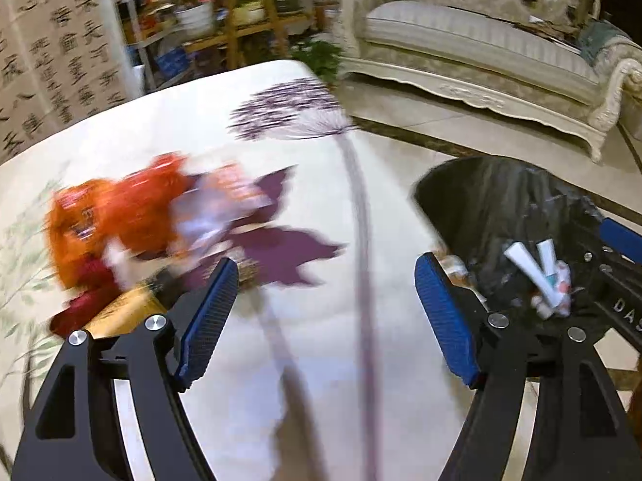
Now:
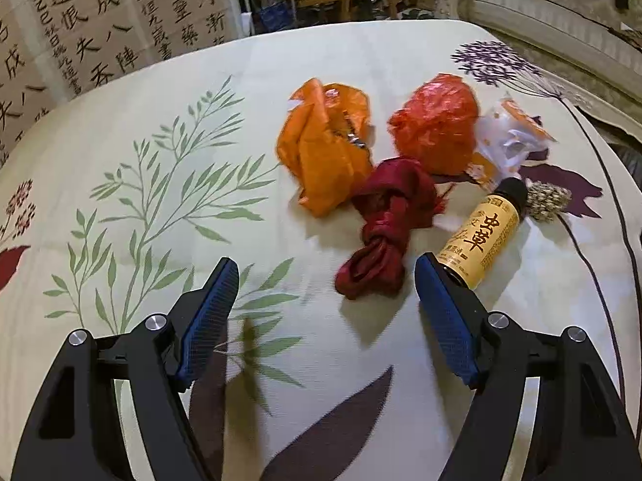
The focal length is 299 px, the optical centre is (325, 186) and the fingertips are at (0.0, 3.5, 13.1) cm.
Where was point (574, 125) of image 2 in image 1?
[337, 166]
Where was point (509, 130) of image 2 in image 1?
[206, 202]
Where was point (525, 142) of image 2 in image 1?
[223, 213]
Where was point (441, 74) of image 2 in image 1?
[160, 155]
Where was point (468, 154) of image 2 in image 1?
[159, 235]
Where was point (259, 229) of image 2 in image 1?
[51, 295]
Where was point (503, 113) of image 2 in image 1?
[212, 183]
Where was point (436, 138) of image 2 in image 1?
[126, 227]
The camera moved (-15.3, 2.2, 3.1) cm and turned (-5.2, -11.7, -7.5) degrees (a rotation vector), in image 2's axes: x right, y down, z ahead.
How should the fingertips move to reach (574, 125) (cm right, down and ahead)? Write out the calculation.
Match in image 1: (337, 166)
Lens distortion: too large to triangulate
Depth ≈ 18.5 cm
Right of the camera ≈ 21.3 cm
Down from the camera ≈ -5.2 cm
From the fingertips = (right, down, depth) - fingertips = (21.3, -5.2, 18.5) - (0.0, 3.5, 13.1) = (21.3, -8.7, 5.4) cm
Between the fingers? no
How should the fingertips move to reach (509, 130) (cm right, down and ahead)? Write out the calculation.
Match in image 1: (206, 202)
Lens distortion: too large to triangulate
Depth ≈ 16.3 cm
Right of the camera ≈ 11.8 cm
Down from the camera ≈ -3.6 cm
From the fingertips = (right, down, depth) - fingertips = (11.8, -3.6, 16.3) - (0.0, 3.5, 13.1) = (11.8, -7.1, 3.2) cm
Between the fingers? no
